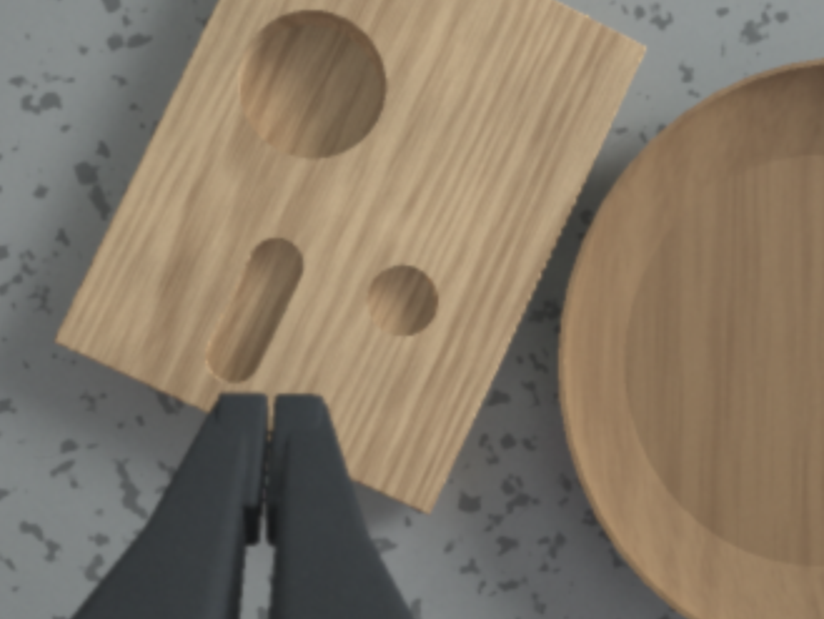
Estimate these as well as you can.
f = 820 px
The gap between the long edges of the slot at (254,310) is 0.013 meters.
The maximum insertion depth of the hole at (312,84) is 0.010 meters.
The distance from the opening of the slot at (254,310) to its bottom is 0.005 meters.
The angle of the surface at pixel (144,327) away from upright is 90°.
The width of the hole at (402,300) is 0.017 meters.
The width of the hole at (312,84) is 0.035 meters.
